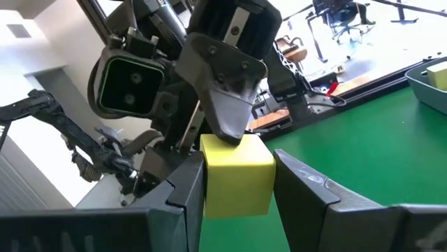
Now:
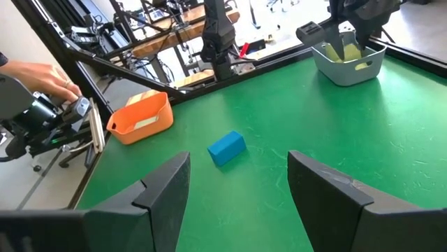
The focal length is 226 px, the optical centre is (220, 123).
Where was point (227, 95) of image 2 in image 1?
[306, 136]
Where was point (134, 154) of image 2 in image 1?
hidden
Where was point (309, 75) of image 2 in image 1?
[408, 108]
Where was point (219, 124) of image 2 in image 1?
hidden
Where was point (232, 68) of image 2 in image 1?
[309, 107]
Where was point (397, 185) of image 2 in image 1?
out of view
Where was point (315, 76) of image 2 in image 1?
[416, 109]
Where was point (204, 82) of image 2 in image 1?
[279, 123]
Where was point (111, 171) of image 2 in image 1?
hidden
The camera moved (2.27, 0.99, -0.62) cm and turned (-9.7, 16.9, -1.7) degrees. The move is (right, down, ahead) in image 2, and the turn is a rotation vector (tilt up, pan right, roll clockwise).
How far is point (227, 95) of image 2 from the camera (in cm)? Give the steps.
Match in image 1: (306, 136)
Lens distortion: small
Without the rotation = (306, 136) rotated by (9.7, -16.9, 1.7) degrees = (236, 99)
Parallax in x = 236 - 227 = 9 px, too small to triangulate
Depth by eye ≈ 59.5 cm
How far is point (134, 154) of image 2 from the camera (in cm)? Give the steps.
Match in image 1: hidden, so can't triangulate
Depth by eye ≈ 51.2 cm
